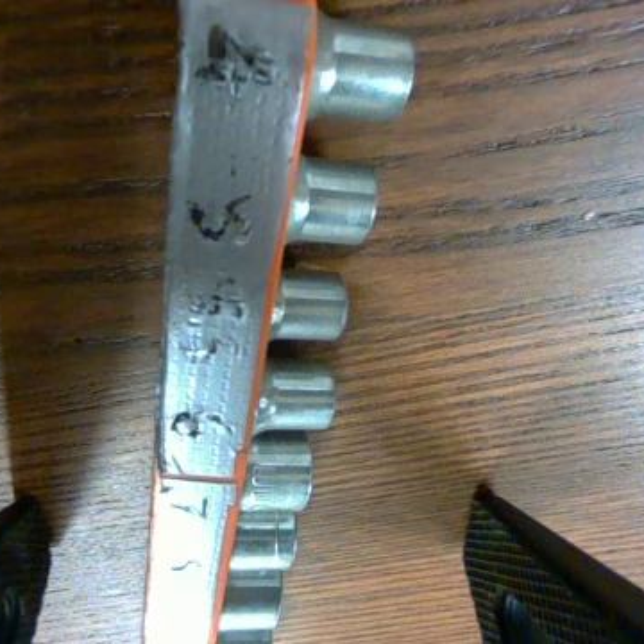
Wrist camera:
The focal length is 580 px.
sideways and up-down fingertip shift to the socket bit rail near <281, 65>: Right: 0.3 centimeters / up: 7.0 centimeters.
